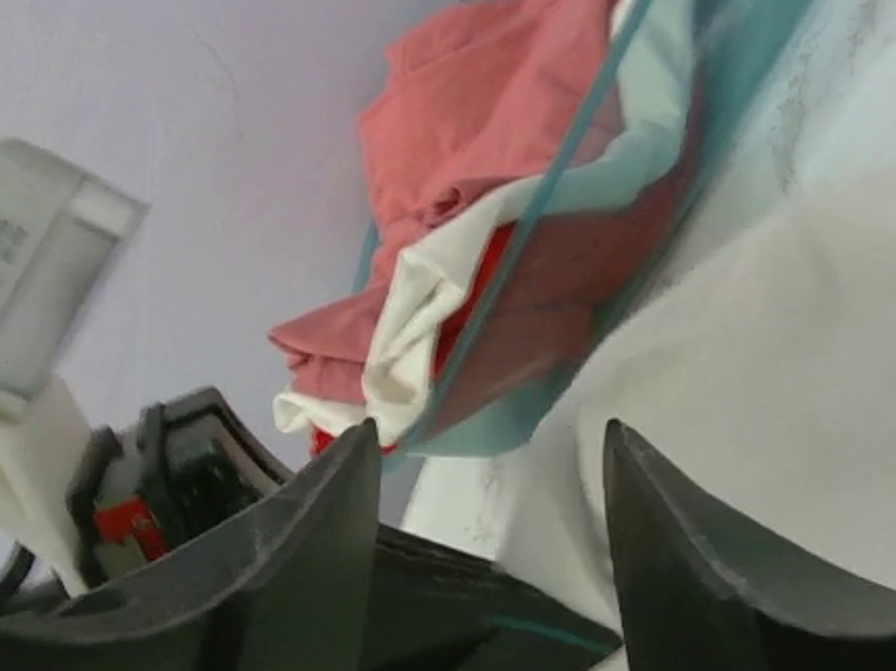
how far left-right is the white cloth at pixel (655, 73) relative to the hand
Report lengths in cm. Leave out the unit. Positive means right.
+6.8
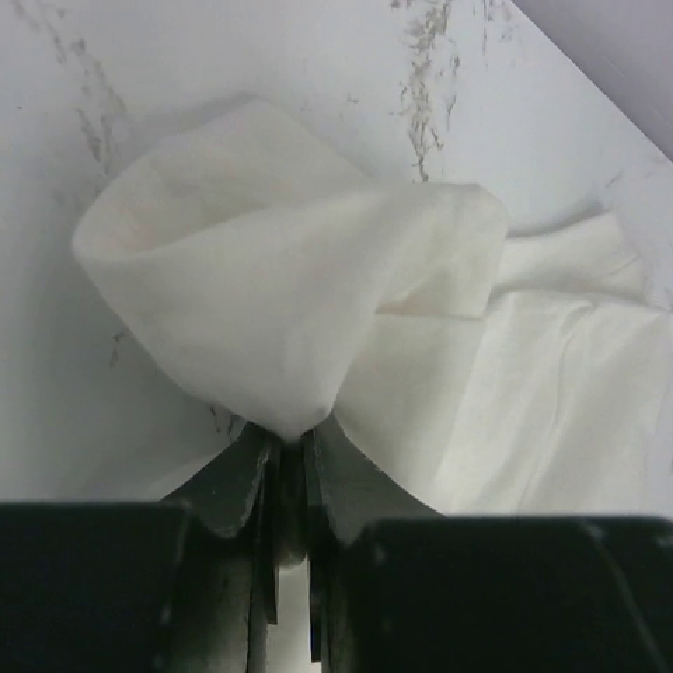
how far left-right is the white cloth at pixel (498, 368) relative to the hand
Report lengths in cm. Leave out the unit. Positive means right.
+7.0
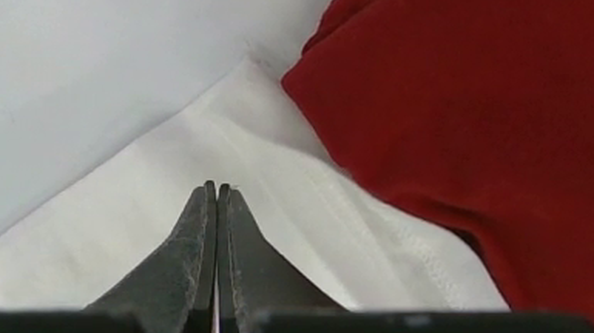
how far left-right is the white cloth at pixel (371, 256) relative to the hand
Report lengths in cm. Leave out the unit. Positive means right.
+4.8
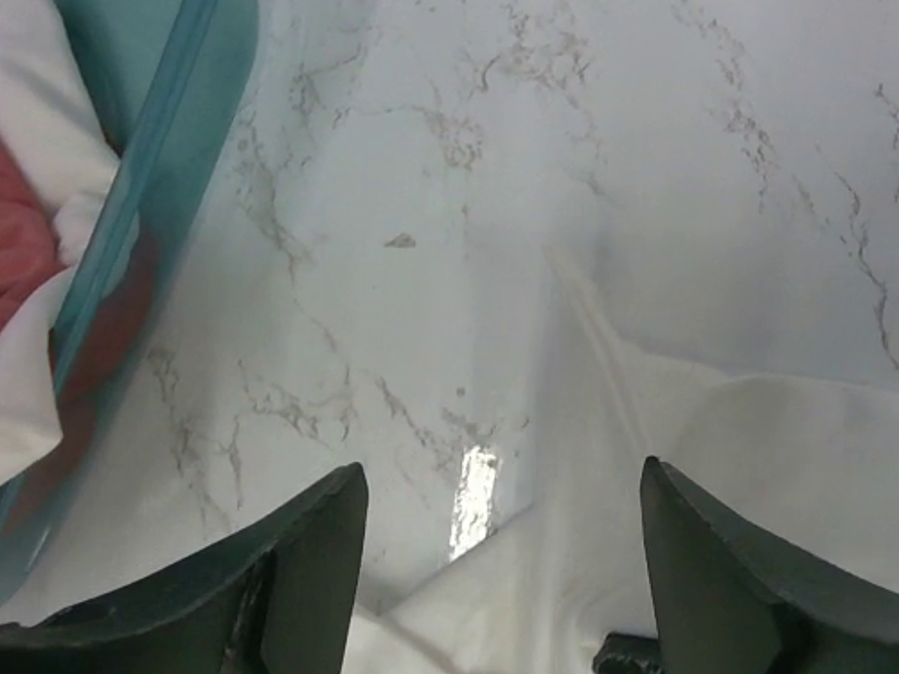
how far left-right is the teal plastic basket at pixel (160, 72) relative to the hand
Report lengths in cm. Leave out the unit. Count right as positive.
-9.8
